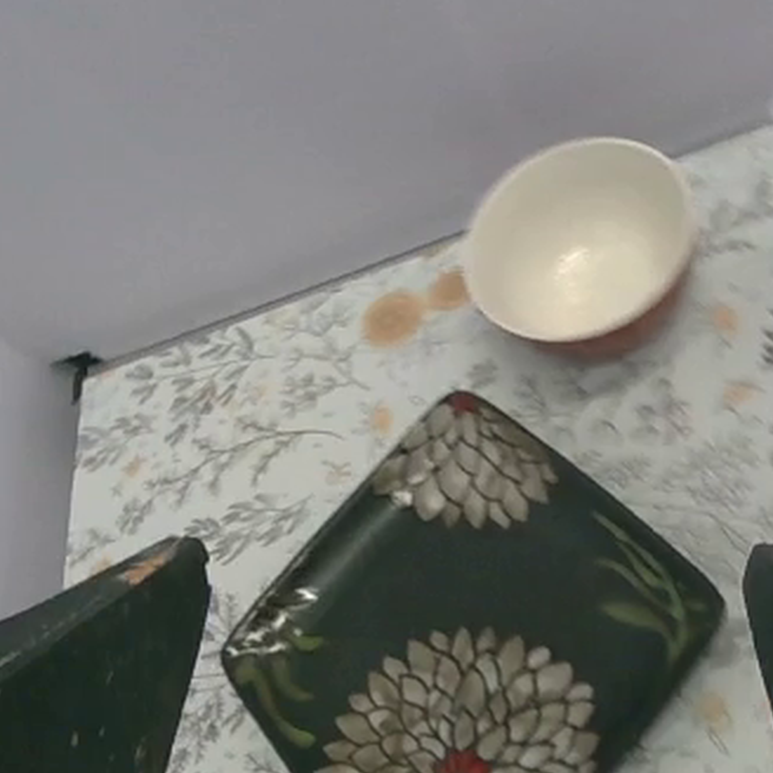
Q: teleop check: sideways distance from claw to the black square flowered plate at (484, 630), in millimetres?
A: Right: 1 mm
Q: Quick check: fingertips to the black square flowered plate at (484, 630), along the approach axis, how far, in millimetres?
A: ~135 mm
